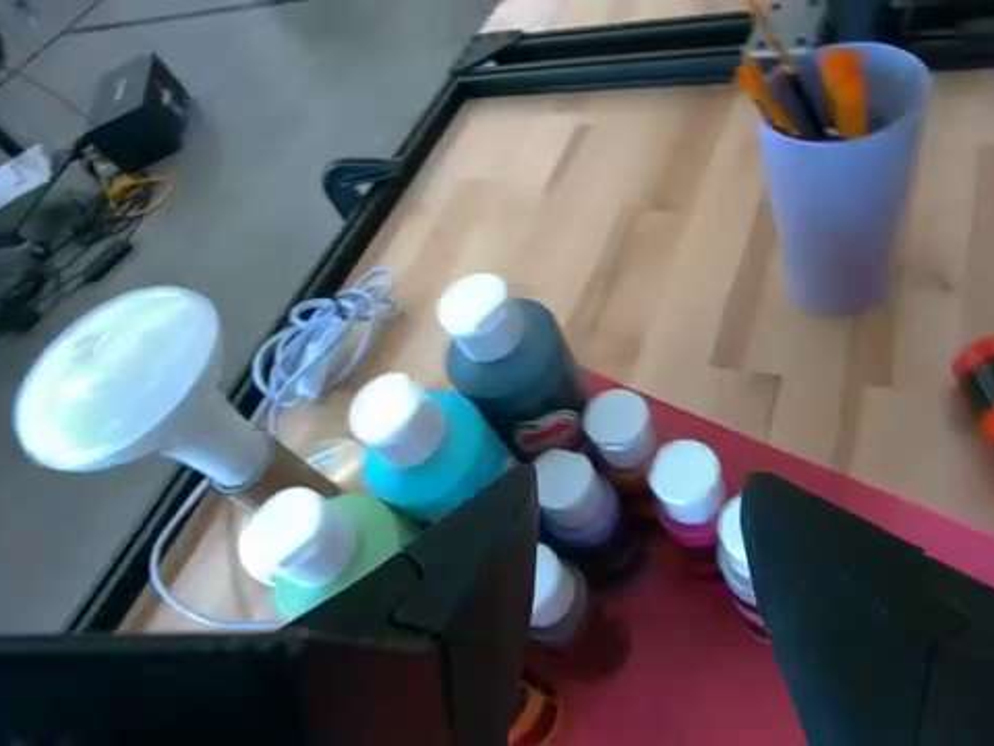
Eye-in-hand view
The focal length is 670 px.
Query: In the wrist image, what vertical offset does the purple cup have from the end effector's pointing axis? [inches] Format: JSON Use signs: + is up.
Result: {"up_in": 1.4}
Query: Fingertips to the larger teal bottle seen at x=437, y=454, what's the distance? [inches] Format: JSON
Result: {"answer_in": 5.8}
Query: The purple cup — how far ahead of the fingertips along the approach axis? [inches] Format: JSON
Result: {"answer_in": 8.8}
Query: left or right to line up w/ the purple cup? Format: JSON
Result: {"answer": "right"}
